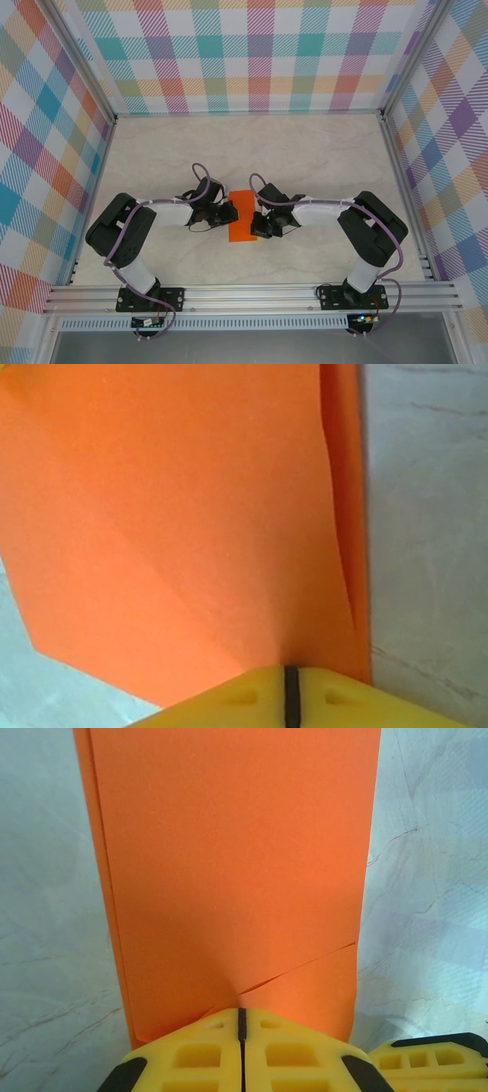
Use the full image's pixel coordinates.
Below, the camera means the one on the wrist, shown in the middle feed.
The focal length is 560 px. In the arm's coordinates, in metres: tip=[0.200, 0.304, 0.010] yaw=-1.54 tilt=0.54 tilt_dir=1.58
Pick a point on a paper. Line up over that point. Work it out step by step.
Paper: at (164, 457)
Going straight down, the gripper lands at: (299, 688)
Error right in the image ≈ -0.024 m
Error up in the image ≈ 0.038 m
Image right, in the arm's axes = (cos(yaw), sin(yaw)) = (cos(-1.54), sin(-1.54)) = (0.031, -1.000)
Image up, in the arm's axes = (-sin(yaw), cos(yaw)) = (1.000, 0.031)
Move = error right × image right + error up × image up = -0.024 × (0.031, -1.000) + 0.038 × (1.000, 0.031) = (0.037, 0.025) m
Goal = tip + move = (0.200, 0.304) + (0.037, 0.025) = (0.237, 0.329) m
Distance to move = √(0.037² + 0.025²) = 0.045 m
Lined up before moving (within 0.02 m)? 0.045 ≥ 0.02, so no
